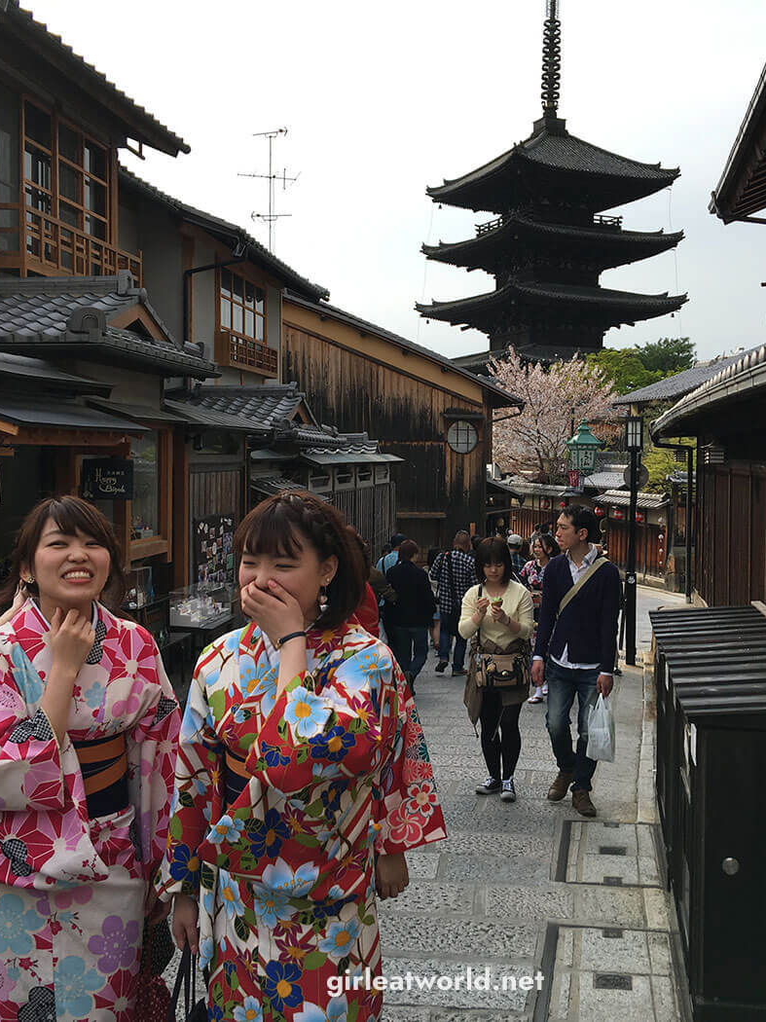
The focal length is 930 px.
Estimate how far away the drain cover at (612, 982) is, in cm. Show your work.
Endpoints: (592, 980), (632, 982)
True size ~ 17.5 cm
Size in pixels = sqrt((632 - 592)**2 + (982 - 980)**2) = 40 px
Depth = focal length * true size / size in pixels = 930 * 17.5 / 40 = 406.9 cm
